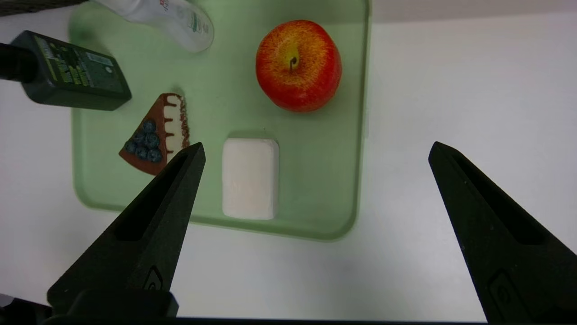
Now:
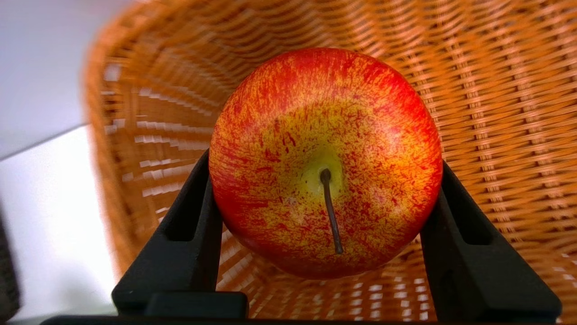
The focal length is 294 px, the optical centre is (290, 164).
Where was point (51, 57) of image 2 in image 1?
out of view
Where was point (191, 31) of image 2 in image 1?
out of view
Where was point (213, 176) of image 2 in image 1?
on the gripper
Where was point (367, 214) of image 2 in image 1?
moved
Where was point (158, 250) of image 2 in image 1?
on the gripper
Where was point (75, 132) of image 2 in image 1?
out of view
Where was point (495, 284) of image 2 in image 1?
on the gripper
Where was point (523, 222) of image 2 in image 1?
out of view
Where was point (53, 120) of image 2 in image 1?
out of view
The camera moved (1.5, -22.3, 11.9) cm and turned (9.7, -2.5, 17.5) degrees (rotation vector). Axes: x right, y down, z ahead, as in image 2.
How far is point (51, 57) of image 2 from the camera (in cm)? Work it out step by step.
In image 1: out of view, so can't triangulate
Depth ≈ 28.1 cm
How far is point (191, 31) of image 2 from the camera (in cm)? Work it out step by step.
In image 1: out of view, so can't triangulate
Depth ≈ 14.8 cm
